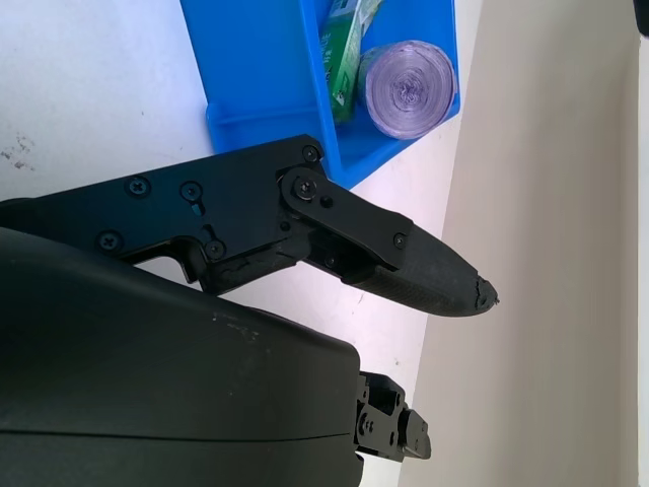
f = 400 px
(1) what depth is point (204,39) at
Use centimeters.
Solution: 18.7
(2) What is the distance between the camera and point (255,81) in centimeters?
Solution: 18.2
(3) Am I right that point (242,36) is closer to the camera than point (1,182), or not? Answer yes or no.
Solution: no
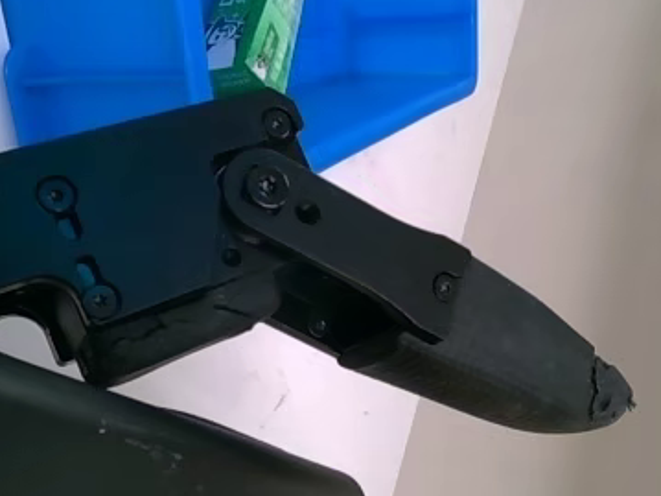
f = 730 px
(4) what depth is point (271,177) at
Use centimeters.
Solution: 8.2
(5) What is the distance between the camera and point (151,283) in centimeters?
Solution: 7.5
